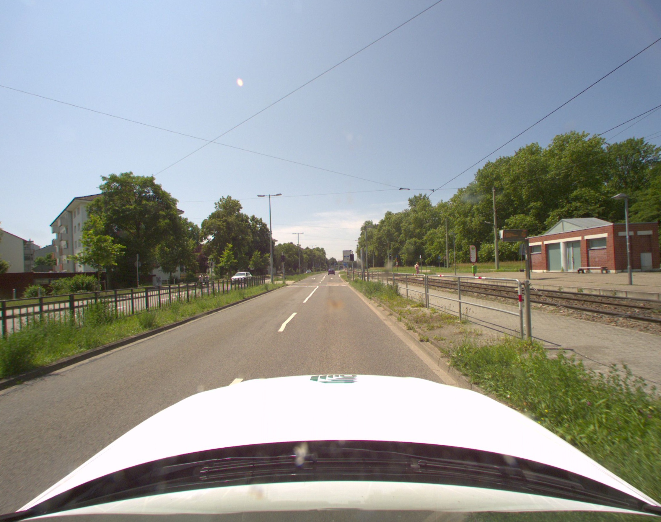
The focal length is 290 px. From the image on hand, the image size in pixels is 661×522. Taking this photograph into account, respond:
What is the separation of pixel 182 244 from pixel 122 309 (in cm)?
4187

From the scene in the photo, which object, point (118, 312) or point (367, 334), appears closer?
point (367, 334)

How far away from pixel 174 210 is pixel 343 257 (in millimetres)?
27664

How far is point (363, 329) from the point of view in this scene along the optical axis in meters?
7.03

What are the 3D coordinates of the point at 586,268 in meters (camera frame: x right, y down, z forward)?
(19.05, 0.59, 21.43)

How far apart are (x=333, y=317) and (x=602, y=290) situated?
11.0 m

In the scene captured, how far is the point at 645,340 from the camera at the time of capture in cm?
404

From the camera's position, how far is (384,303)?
10.0 m

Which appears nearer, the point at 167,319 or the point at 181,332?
the point at 181,332

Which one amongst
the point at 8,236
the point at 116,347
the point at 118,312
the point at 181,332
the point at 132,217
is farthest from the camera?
the point at 8,236

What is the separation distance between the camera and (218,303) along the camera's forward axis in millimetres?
11400

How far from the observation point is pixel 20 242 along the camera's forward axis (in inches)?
2698

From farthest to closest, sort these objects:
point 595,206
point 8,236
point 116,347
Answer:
point 8,236
point 595,206
point 116,347

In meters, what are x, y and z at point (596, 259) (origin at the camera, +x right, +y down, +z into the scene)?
(19.13, -0.07, 20.71)

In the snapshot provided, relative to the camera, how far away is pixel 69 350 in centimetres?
498

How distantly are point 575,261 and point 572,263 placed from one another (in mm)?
293

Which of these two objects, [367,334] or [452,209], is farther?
[452,209]

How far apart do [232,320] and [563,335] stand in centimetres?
781

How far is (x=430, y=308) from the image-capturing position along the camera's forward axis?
26.4ft

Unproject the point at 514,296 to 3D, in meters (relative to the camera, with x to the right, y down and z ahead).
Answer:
(7.12, 1.36, 11.13)

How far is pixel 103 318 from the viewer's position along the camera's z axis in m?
7.08

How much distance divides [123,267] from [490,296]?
33901 millimetres

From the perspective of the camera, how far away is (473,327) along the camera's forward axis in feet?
17.6
